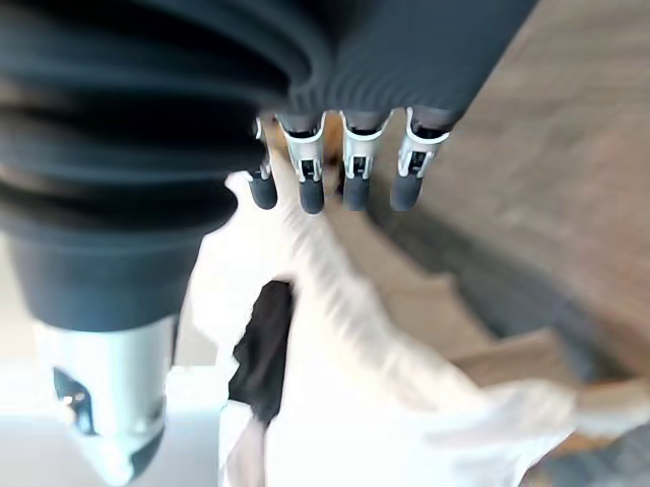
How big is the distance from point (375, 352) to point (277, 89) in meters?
0.402

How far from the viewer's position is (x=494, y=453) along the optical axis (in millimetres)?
383

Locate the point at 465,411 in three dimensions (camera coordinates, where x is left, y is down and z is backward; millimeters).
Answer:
(-170, 166, -350)

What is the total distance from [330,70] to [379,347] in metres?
0.401

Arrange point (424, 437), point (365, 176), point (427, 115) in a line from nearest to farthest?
point (427, 115) → point (365, 176) → point (424, 437)

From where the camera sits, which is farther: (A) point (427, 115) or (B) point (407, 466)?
(B) point (407, 466)

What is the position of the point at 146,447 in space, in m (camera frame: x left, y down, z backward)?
(0.077, 0.089, -0.152)

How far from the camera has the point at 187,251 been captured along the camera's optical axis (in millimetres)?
75

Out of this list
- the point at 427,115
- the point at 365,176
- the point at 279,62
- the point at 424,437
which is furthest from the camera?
the point at 424,437

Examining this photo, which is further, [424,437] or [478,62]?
[424,437]

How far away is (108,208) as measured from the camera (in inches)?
2.41

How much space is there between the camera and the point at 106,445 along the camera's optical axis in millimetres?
118

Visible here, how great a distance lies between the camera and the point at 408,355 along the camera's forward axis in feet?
1.324

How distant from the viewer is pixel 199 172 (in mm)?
64

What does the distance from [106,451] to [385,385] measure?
0.328 meters

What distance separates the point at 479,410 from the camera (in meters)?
0.355

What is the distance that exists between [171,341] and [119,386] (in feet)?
0.064

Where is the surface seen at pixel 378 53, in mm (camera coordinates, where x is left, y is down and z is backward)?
(-15, -45, -69)

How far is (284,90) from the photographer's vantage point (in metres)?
0.067

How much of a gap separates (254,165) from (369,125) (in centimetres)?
7.1

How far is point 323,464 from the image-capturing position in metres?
0.434

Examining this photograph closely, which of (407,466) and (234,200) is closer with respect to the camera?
(234,200)
